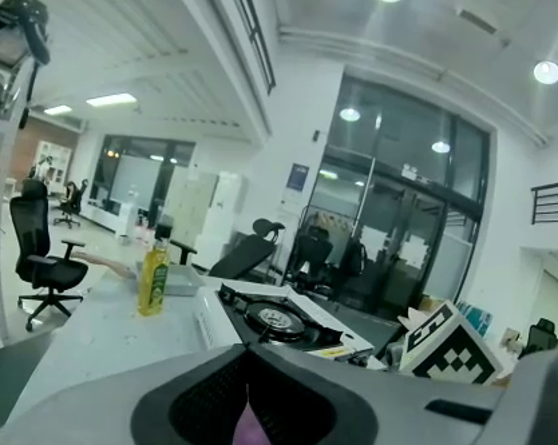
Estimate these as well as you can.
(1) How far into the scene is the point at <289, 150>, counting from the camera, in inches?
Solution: It's roughly 140.7 in from the lens.
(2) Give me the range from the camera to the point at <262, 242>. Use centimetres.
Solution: Maybe 143.0 cm.
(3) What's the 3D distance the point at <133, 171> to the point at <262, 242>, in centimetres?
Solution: 455.5 cm or so.
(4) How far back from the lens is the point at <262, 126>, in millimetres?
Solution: The camera is 3238 mm from the point at <262, 126>.
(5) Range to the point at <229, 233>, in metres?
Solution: 3.121 m, roughly.
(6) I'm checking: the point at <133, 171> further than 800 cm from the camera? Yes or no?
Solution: no
